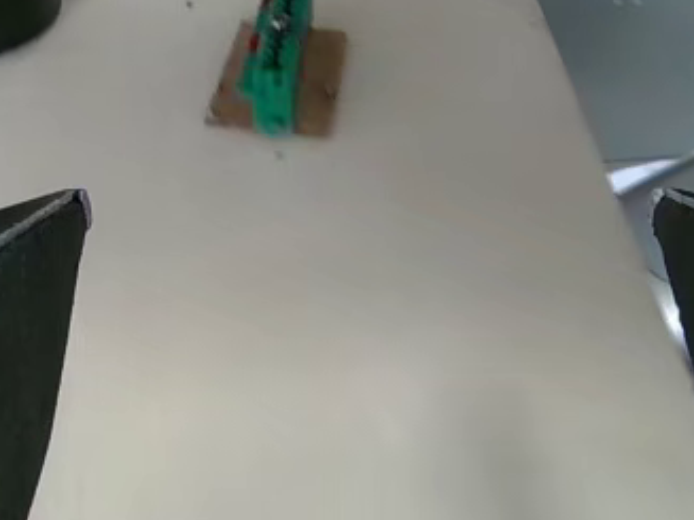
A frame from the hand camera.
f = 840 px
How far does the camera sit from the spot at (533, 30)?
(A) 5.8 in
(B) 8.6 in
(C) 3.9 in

B

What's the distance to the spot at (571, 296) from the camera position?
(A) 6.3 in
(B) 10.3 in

A

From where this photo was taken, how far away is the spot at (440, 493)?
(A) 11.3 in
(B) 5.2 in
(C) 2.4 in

B

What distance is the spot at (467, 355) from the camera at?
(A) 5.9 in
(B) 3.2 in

A

